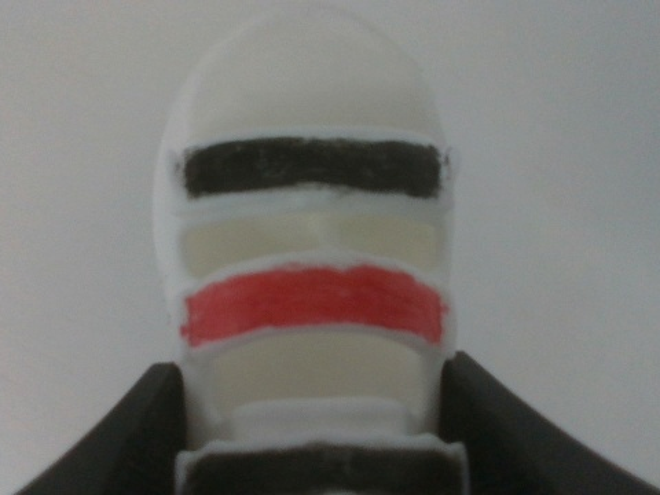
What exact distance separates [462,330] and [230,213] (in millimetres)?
178

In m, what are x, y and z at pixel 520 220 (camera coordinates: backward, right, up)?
(-0.255, 0.077, 0.011)

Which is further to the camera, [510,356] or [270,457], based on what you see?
[510,356]

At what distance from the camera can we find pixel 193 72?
0.804 feet

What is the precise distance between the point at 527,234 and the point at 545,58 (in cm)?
6.9

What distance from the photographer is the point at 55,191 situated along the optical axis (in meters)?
0.243

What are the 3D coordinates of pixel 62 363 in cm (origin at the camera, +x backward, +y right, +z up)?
(-24.8, -10.8, -4.7)

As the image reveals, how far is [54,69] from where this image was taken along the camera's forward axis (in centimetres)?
24.0

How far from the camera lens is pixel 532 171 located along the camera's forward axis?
0.254 meters

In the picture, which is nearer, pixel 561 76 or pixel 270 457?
pixel 270 457

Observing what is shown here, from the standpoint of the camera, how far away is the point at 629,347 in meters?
0.261

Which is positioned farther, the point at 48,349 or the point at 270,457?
the point at 48,349

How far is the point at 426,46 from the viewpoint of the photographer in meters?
0.248

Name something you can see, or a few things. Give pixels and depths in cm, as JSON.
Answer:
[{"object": "thick white sole", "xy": [304, 241], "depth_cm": 10.1}]

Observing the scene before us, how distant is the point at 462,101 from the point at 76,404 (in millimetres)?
198

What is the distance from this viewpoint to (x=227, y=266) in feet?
0.322

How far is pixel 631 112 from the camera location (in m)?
0.253
